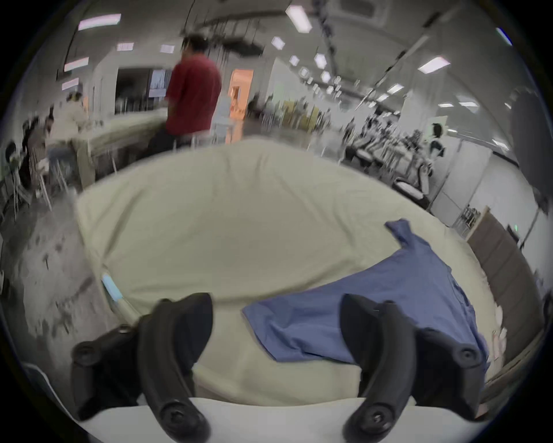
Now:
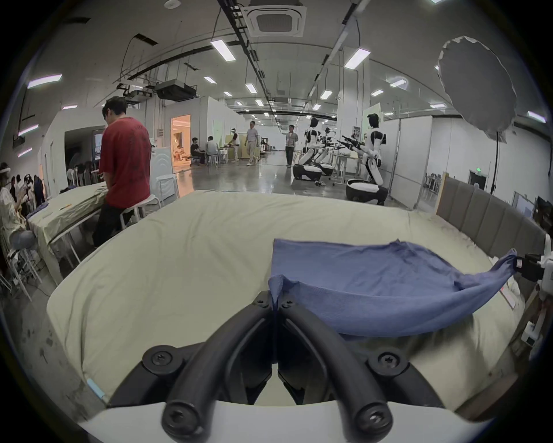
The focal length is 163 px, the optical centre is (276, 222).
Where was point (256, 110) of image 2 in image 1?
[320, 82]
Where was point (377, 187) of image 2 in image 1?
[421, 195]
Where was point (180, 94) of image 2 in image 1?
[246, 50]
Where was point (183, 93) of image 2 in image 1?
[249, 51]
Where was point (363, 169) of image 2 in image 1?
[413, 174]
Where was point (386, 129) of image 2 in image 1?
[447, 144]
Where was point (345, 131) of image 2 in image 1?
[406, 131]
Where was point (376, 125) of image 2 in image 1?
[438, 136]
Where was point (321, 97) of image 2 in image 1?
[390, 89]
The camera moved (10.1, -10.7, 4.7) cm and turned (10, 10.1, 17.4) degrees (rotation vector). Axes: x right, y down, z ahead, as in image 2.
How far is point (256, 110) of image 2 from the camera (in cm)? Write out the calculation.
Same point in image 1: (320, 82)
Lens distortion: too large to triangulate
Estimated depth ≈ 663.9 cm
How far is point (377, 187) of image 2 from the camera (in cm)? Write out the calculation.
Same point in image 1: (421, 195)
Lens distortion: too large to triangulate
Estimated depth ≈ 237.4 cm
